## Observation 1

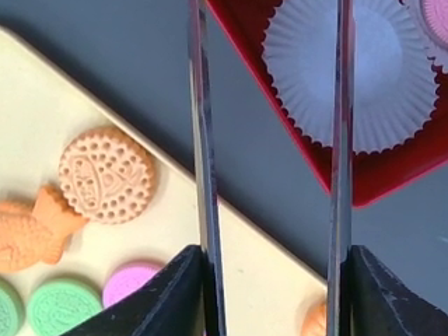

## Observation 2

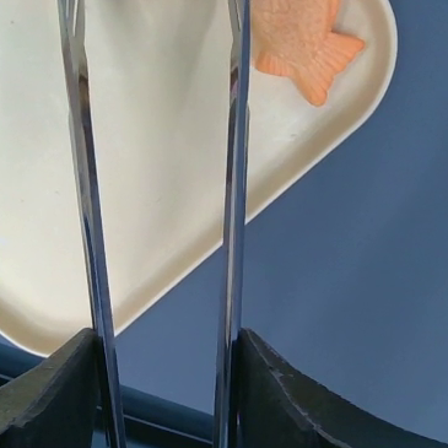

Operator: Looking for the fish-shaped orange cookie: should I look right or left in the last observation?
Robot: right
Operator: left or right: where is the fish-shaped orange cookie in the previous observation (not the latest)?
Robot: left
